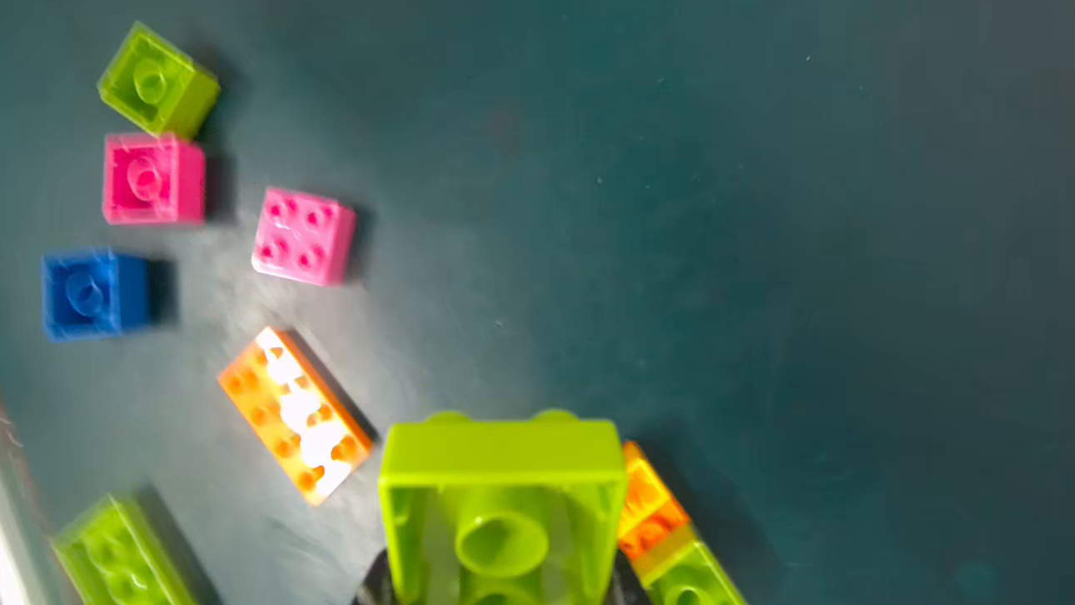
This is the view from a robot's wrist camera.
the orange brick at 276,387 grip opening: 0.036 metres
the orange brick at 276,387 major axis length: 0.066 metres
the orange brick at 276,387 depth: 0.239 metres
